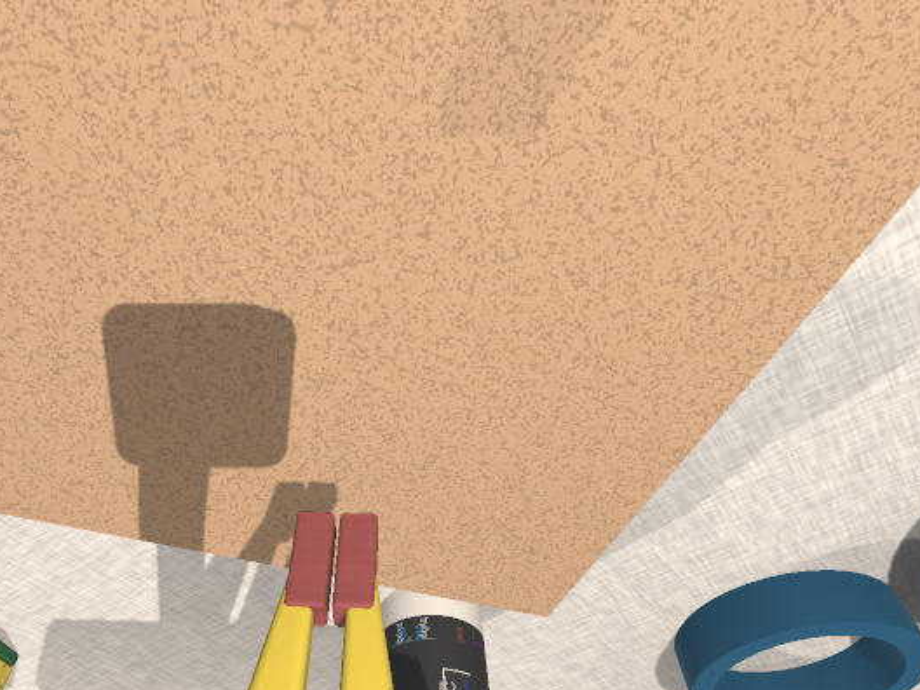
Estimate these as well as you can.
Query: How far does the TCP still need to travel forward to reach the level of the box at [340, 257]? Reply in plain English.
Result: Counting only the direction the gripper points, the box at [340, 257] is ahead of the jaw tips by 4.0 cm.
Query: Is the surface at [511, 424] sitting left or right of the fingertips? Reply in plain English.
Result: The surface at [511, 424] is positioned to the gripper's right.
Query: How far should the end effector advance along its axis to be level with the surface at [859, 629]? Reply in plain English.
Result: The forward distance from the fingertips along the gripper's pointing direction to the surface at [859, 629] is 5.8 cm.
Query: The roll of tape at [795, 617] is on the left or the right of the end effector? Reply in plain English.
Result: Relative to the gripper, the roll of tape at [795, 617] is on the right.
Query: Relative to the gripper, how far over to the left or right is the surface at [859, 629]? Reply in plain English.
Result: In the left-right direction, the surface at [859, 629] is displaced from the claw by 19.3 cm to the right.
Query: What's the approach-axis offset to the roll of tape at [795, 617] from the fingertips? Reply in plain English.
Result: To be level with the roll of tape at [795, 617], the gripper must still advance 6.3 cm.
